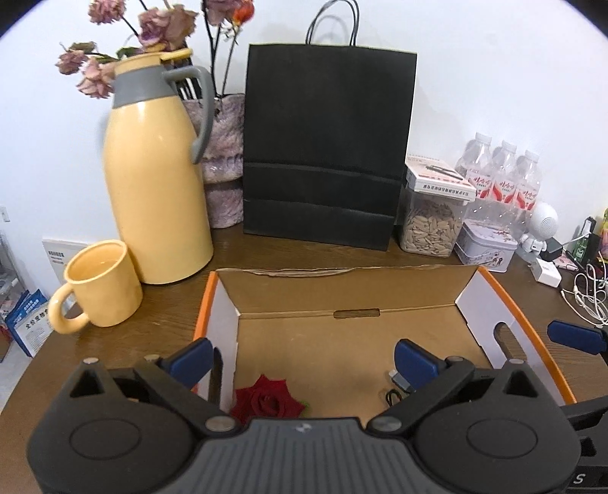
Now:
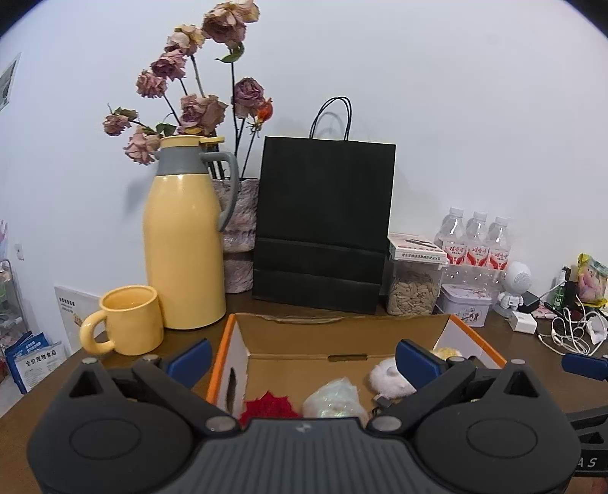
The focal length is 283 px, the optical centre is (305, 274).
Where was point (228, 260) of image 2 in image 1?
[212, 191]
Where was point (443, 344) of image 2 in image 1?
[467, 297]
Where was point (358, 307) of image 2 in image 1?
[367, 242]
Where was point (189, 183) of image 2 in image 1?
[153, 110]
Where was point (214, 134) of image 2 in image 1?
[182, 48]
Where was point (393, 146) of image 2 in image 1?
[414, 56]
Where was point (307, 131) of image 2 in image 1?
[303, 36]
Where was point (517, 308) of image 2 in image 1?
[539, 253]
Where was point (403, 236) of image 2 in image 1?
[422, 160]
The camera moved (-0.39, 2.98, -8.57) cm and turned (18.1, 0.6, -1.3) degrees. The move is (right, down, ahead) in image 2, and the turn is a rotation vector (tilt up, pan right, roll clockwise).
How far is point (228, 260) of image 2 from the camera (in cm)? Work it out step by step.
Same point in image 1: (212, 191)
Lens distortion: too large to triangulate
Depth ~ 56.2 cm
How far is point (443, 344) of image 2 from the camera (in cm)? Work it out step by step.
Same point in image 1: (467, 297)
Lens distortion: too large to triangulate
Depth ~ 39.2 cm
